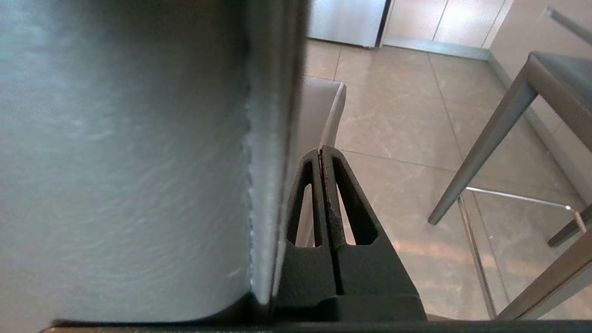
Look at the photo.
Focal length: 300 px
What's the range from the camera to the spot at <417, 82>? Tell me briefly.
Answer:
About 1.82 m.
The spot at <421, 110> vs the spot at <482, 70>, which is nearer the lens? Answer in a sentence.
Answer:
I'd say the spot at <421, 110>.
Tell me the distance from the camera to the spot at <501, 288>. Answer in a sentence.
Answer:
It's 0.87 m away.
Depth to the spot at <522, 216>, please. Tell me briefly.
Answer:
Approximately 1.09 m.
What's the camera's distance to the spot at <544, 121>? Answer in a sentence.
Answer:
The spot at <544, 121> sits about 1.40 m away.
